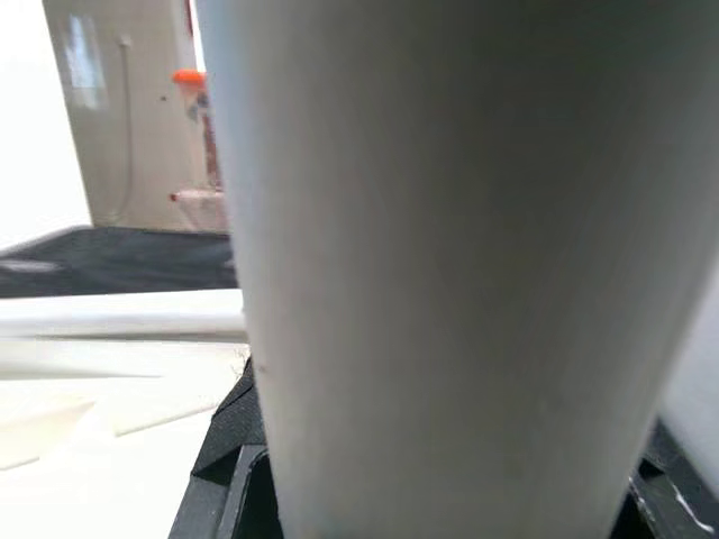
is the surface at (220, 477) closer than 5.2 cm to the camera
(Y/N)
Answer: N.
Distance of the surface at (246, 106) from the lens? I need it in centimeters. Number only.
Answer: 5.4
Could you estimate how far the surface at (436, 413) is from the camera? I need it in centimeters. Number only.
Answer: 5.4
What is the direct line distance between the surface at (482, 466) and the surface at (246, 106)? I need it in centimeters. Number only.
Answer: 5.3
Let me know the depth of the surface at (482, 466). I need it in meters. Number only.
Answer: 0.058
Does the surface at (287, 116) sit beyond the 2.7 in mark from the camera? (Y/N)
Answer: N.
